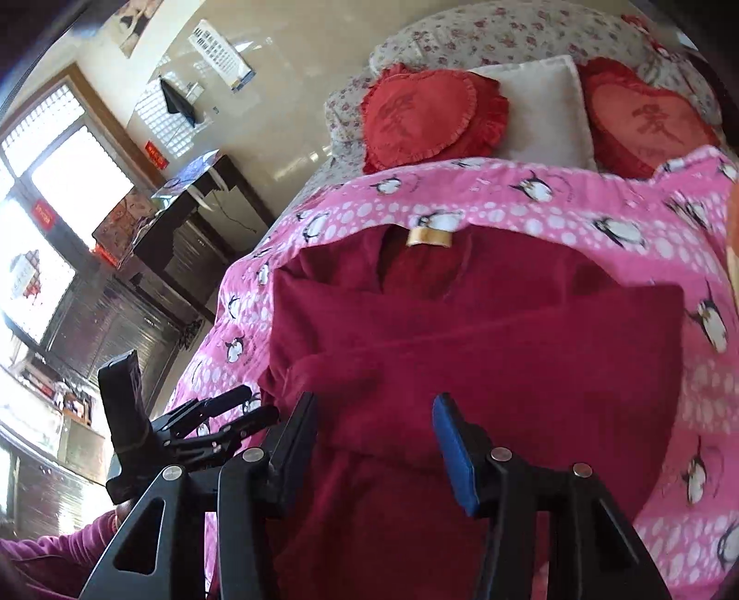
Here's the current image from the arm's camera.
From where this photo was taken, how far away is the red cushions at 430,115, in mm? Tell me briefly.
Answer: 482 mm from the camera.
Which one is closer up, the spot at 573,322 or the spot at 420,265? Tell me briefly.
Answer: The spot at 573,322 is nearer.
How far away does the spot at 337,549 sit from the point where this was shot, in mm? Tell me briefly.
Answer: 187 mm, roughly.
Find the distance between the spot at 529,167 and the camera. [mm] Tell me briefly.
Answer: Roughly 274 mm from the viewpoint.
how far apart the red cushions at 430,115 and the spot at 264,411
[mm] Tell me briefly.
Answer: Approximately 632 mm.
Find the distance between the spot at 264,411 and the camera. [mm] Tell me briefly.
Answer: 220 mm, roughly.
Give an estimate of the distance between the spot at 337,549 and the spot at 414,232. [mm] Tell me briefly.
Answer: Straight line: 310 mm.
